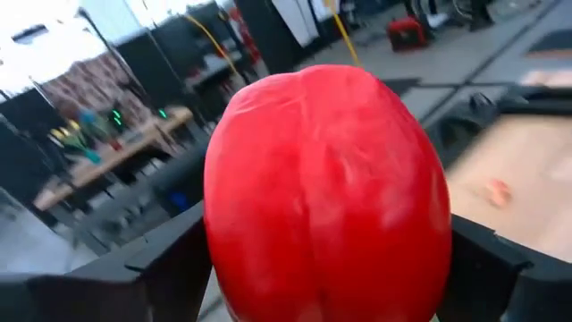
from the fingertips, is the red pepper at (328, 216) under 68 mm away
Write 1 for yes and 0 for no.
1
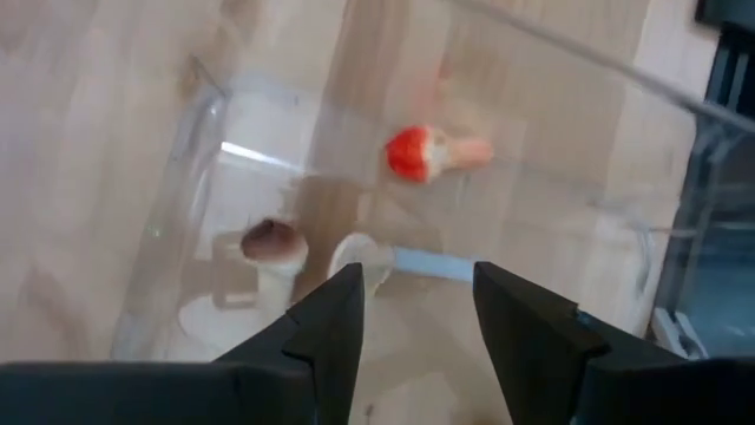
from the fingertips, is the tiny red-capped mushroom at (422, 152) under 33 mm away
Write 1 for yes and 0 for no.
0
